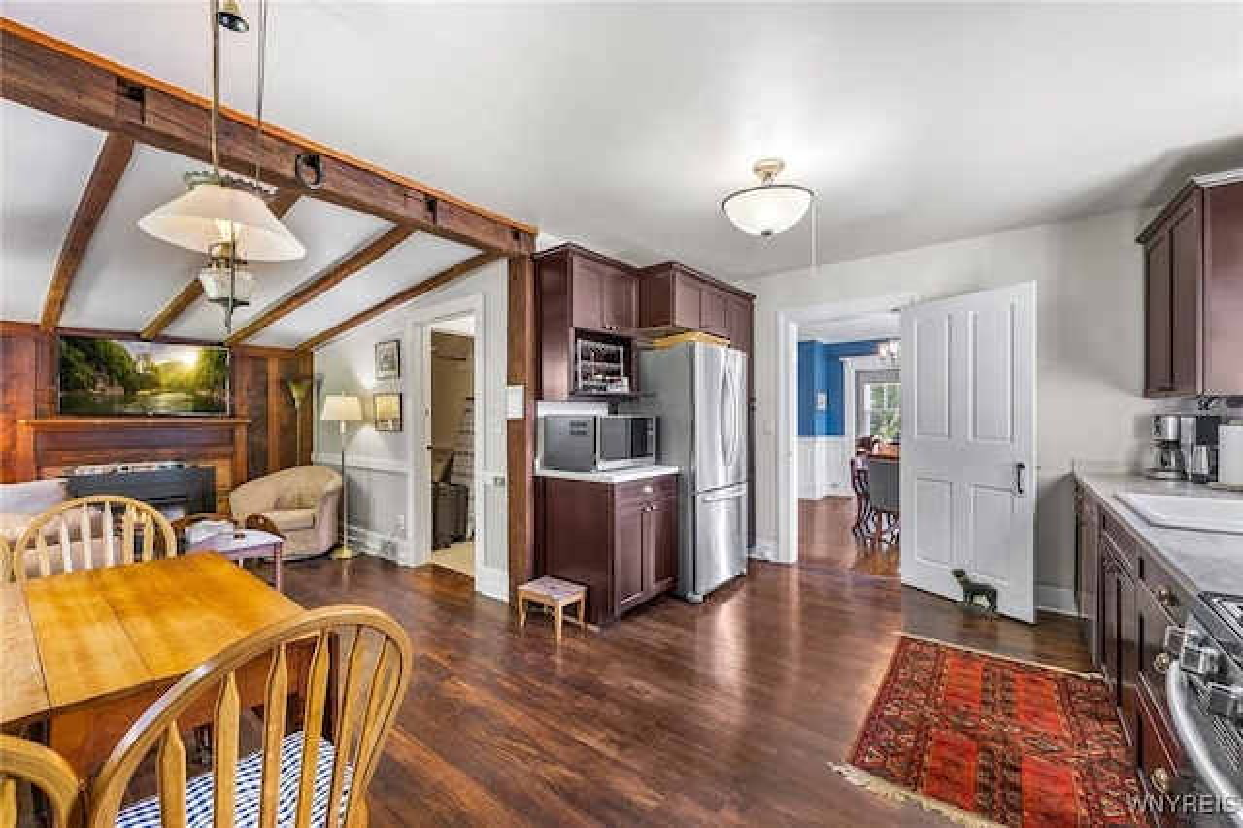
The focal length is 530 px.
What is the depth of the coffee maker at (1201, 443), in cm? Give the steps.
Opposite edges: (1201, 412), (1196, 482)
Physical size ≈ 36.3 cm
Apparent size = √((1201 - 1196)² + (482 - 412)²) = 70 px
Depth = focal length × physical size / apparent size = 530 × 36.3 / 70 = 274.8 cm
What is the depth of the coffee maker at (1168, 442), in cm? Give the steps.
Opposite edges: (1165, 414), (1165, 479)
Physical size ≈ 36.6 cm
Apparent size = 479 - 414 = 65 px
Depth = focal length × physical size / apparent size = 530 × 36.6 / 65 = 298.4 cm
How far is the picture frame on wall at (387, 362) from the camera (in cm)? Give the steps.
Opposite edges: (387, 339), (387, 380)
Physical size ≈ 37.8 cm
Apparent size = 380 - 339 = 41 px
Depth = focal length × physical size / apparent size = 530 × 37.8 / 41 = 488.6 cm
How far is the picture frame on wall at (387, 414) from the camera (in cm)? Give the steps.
Opposite edges: (387, 392), (387, 432)
Physical size ≈ 37.4 cm
Apparent size = 432 - 392 = 40 px
Depth = focal length × physical size / apparent size = 530 × 37.4 / 40 = 495.6 cm
